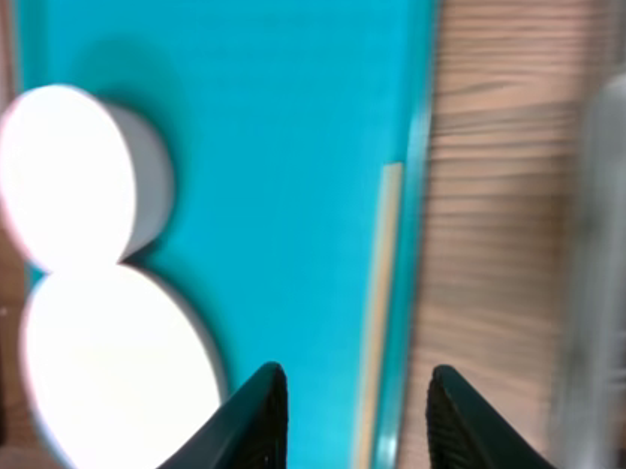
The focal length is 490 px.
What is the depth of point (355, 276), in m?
0.28
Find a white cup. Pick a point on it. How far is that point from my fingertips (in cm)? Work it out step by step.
Where the fingertips would meet: at (354, 391), depth ≈ 9.5 cm
White cup: at (81, 161), depth ≈ 30.7 cm
Ahead = object depth − fingertip depth = 30.7 − 9.5 = 21.2 cm
Right of the fingertips ≈ -17.4 cm
Down from the fingertips ≈ -6.7 cm
Distance = √(ahead² + right² + down²) = √(21.2² + (-17.4)² + (-6.7)²) = 28.2 cm
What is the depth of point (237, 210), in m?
0.31
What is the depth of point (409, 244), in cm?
25.8
